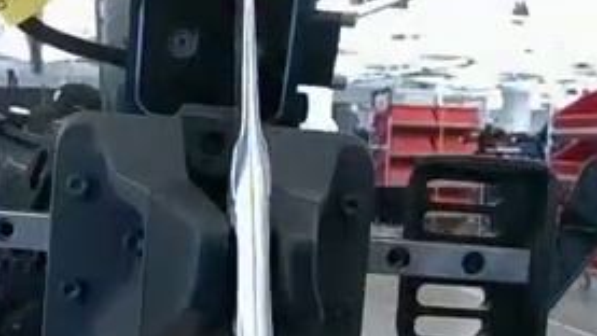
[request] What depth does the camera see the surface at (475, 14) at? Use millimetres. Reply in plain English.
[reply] The surface at (475, 14) is at a depth of 5739 millimetres.
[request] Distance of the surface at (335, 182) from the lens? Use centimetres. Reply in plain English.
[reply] From the lens, the surface at (335, 182) is about 17.7 centimetres away.
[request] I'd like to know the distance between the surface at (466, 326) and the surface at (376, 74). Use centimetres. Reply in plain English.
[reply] A straight line from the surface at (466, 326) to the surface at (376, 74) would be 569.2 centimetres long.
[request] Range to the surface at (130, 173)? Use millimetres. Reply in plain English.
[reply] In camera coordinates, the surface at (130, 173) has a depth of 159 millimetres.
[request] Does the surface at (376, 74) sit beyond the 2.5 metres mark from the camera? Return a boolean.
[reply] True
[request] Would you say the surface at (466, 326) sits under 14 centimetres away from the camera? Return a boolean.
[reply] False
